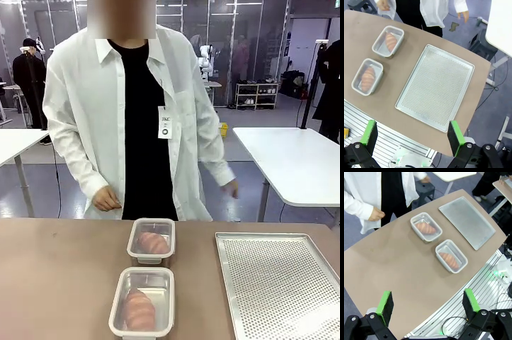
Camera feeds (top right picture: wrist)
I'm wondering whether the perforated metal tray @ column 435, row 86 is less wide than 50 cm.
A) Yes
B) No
A

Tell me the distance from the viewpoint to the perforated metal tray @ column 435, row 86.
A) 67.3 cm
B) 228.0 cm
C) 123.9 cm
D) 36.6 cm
A

